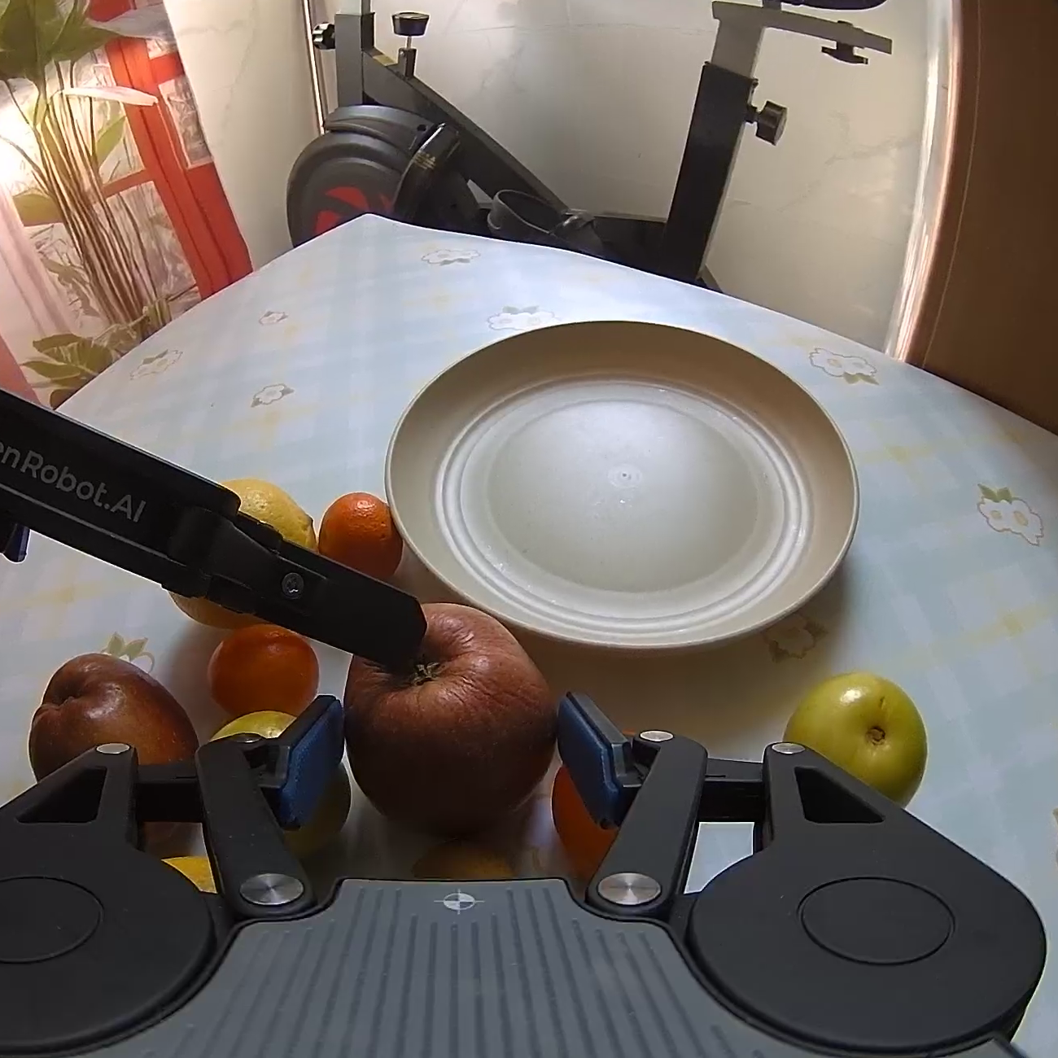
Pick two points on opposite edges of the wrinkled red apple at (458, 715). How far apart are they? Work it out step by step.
Physical size ≈ 5.0 cm
Endpoints: (361, 788), (532, 661)
Size in pixels = sqrt((532 - 361)^2 + (788 - 661)^2) = 213 px
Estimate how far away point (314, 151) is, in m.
0.89
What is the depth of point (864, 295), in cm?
76.8
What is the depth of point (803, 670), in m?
0.20
